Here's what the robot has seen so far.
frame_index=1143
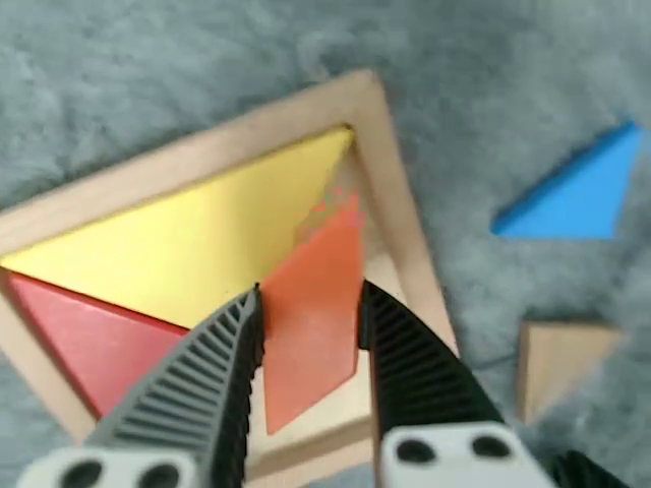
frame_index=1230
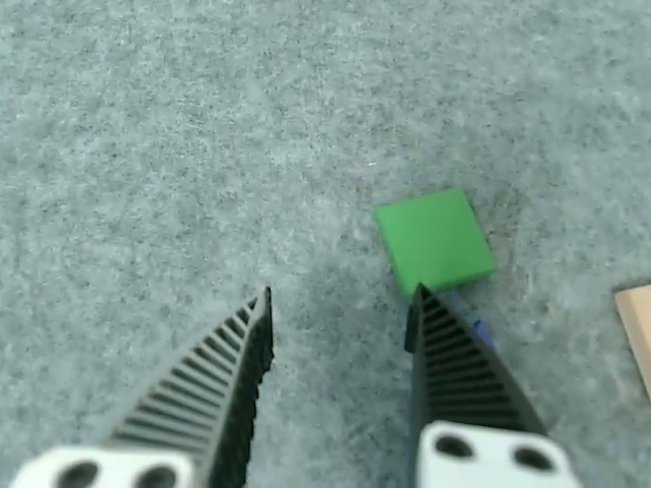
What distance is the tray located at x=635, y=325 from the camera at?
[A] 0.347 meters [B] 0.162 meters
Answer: B
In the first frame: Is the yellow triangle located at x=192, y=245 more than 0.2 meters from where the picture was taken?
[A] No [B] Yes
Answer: A
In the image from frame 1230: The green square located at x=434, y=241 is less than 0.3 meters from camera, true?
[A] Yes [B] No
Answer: A
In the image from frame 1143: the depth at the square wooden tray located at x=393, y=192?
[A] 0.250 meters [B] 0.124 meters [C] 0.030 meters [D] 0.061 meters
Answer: B
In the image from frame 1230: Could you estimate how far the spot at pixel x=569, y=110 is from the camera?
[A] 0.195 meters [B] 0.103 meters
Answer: A
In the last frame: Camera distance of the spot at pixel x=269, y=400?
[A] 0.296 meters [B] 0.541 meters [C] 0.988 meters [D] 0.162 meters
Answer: D
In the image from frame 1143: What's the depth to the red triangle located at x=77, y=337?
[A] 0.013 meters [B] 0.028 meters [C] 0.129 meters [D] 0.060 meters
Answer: C
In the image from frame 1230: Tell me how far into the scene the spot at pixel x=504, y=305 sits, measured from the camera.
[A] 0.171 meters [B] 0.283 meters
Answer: A
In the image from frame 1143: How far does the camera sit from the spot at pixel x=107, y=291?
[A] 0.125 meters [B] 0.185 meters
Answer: A
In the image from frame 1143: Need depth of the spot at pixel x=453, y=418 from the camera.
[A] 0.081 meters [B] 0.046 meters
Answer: A
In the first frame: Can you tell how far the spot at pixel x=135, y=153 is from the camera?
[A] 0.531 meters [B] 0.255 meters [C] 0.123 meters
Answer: C
